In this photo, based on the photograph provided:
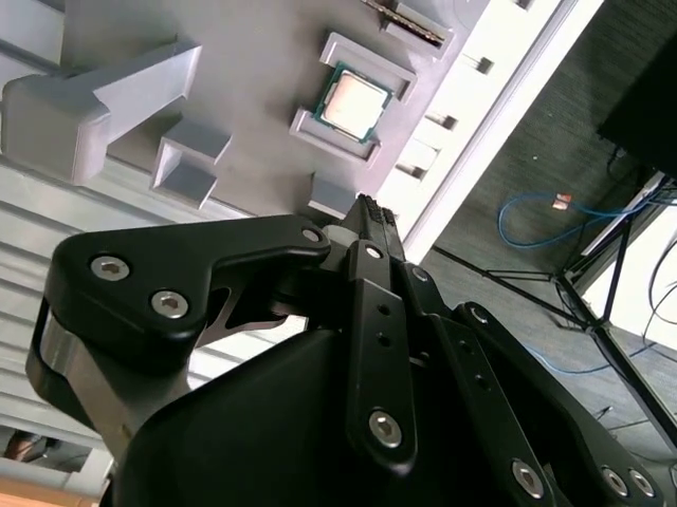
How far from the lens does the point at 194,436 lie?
0.057m

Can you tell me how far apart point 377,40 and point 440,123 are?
0.228 feet

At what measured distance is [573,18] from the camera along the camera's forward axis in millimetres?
246

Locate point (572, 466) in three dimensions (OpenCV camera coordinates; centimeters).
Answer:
(4.6, 4.2, 8.1)

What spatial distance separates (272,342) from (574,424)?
0.328m

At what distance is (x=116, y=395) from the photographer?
67 millimetres

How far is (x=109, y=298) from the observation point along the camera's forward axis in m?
0.069

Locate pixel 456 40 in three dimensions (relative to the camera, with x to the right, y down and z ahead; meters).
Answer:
(0.070, -0.125, 0.246)

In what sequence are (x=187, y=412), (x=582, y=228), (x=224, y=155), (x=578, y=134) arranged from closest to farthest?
1. (x=187, y=412)
2. (x=224, y=155)
3. (x=578, y=134)
4. (x=582, y=228)

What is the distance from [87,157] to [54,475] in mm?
967

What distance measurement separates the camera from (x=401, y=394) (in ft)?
0.238

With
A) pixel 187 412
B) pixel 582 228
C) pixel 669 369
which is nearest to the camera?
pixel 187 412

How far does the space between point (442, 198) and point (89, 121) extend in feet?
0.771

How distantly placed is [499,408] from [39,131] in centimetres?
15.7

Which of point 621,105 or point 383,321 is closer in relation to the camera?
point 383,321

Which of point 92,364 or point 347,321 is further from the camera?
point 347,321

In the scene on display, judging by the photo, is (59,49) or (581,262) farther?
(581,262)

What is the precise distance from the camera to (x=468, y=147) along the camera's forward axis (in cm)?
28.9

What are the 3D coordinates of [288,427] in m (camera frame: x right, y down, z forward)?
(-0.008, 0.028, 0.065)

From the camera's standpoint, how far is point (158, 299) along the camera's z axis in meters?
0.073

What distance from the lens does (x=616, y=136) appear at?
3.474ft

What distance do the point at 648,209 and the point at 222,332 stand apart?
1341 mm

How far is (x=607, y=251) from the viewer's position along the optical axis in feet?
3.938
